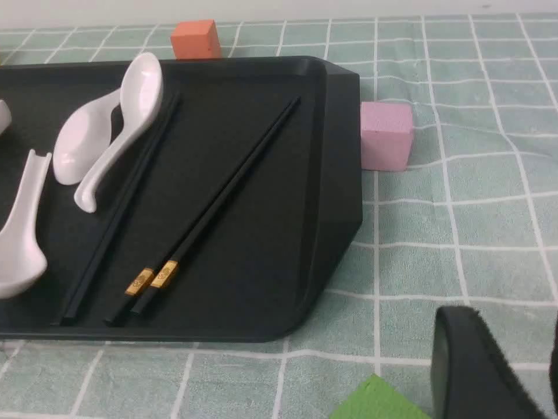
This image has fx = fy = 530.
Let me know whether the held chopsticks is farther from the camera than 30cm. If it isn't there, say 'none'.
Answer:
none
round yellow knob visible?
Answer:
nope
please estimate depth for the spot at (256,100)
(Unit: centimetres)
Answer:
46.2
